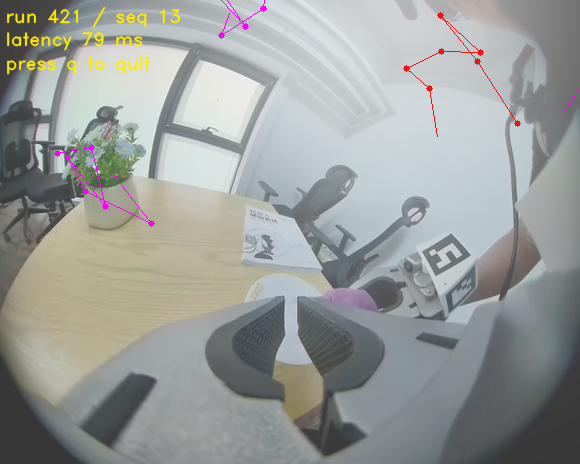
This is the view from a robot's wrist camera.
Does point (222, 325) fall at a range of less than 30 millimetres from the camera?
No
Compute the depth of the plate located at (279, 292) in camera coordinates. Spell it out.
Two hundred twenty-four millimetres
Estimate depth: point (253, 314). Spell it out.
Seventy-seven millimetres
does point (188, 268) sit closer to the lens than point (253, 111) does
Yes
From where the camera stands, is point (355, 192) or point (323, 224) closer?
Point (355, 192)
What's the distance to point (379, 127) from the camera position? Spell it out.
One thousand one hundred sixty-nine millimetres
